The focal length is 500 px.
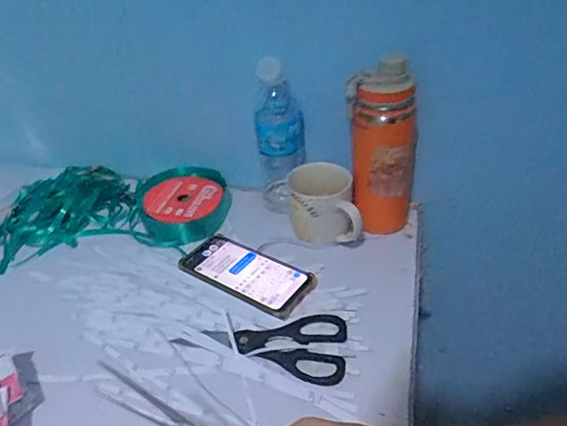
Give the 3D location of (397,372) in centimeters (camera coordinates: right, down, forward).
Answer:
(11.8, 16.5, 52.9)

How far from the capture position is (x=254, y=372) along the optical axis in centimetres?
52.4

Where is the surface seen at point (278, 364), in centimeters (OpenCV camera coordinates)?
(-0.5, 15.9, 53.3)

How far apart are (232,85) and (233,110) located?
4.2cm

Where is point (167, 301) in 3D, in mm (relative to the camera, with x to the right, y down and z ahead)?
(-141, 108, 611)

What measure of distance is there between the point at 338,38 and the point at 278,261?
28.2 cm

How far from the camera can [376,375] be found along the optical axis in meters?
0.523

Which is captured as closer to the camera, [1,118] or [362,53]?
[362,53]

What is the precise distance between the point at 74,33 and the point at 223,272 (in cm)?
41.8

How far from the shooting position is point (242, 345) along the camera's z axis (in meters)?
0.551

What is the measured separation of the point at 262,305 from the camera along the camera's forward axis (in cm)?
58.9

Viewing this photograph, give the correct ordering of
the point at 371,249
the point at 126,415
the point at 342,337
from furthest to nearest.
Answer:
the point at 371,249
the point at 342,337
the point at 126,415

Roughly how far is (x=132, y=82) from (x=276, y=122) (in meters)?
0.240

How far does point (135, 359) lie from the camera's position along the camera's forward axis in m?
0.544

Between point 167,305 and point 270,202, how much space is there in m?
0.235

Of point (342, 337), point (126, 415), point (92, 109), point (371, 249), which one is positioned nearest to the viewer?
point (126, 415)

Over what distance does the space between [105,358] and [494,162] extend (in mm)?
537

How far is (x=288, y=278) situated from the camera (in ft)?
2.047

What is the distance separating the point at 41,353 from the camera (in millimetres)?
562

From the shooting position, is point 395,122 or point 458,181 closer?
point 395,122

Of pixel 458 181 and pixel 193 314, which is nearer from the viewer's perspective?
pixel 193 314

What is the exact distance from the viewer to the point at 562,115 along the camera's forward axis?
57.3 cm

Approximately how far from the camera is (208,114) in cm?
73.9
